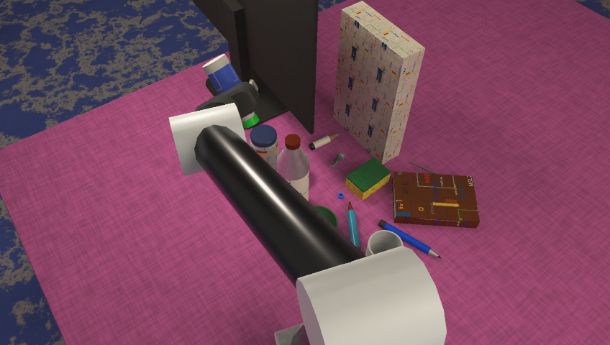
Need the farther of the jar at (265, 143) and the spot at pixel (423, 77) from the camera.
the spot at pixel (423, 77)
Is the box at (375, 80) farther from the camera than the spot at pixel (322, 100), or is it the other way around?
the spot at pixel (322, 100)
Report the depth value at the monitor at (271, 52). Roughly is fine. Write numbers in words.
forty-two inches
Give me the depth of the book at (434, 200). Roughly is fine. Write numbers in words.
forty-three inches
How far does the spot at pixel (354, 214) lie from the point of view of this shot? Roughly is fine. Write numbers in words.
forty-two inches
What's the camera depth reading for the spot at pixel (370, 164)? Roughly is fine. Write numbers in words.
forty-four inches
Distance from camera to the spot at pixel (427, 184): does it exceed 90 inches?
no
